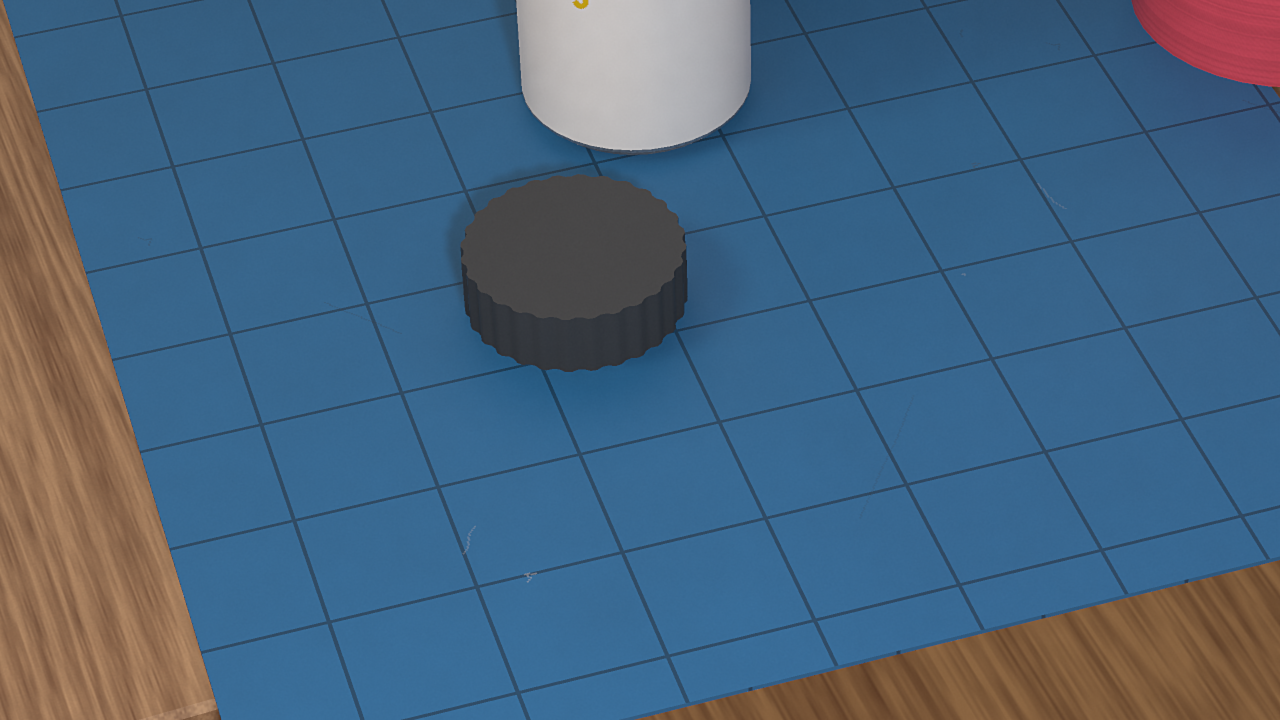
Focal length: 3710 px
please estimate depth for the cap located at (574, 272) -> 98.5 cm.
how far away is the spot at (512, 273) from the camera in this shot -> 98.6 cm.
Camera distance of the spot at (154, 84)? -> 108.2 cm.
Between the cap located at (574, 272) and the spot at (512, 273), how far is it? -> 1.6 cm.
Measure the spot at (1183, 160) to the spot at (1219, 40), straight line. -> 4.3 cm.
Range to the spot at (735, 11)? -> 103.3 cm.
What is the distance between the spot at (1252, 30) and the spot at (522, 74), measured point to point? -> 20.8 cm.
